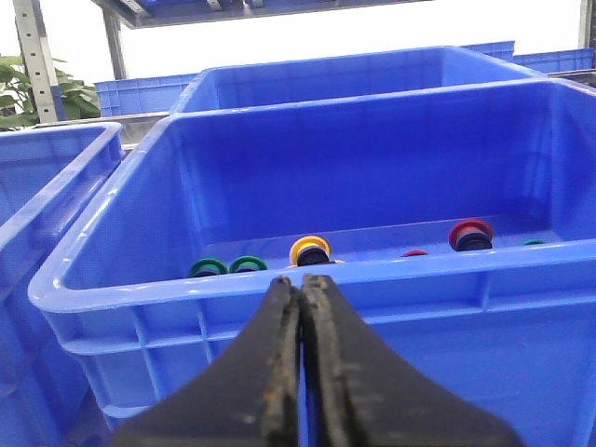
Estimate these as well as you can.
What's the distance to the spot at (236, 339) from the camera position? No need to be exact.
9 cm.
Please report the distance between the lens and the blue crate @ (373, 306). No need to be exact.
22 cm.
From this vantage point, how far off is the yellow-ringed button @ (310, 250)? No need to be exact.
42 cm.
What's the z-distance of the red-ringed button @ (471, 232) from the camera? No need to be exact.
38 cm.
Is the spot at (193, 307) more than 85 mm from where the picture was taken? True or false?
True.
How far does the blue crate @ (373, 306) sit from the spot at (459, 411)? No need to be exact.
16 cm.
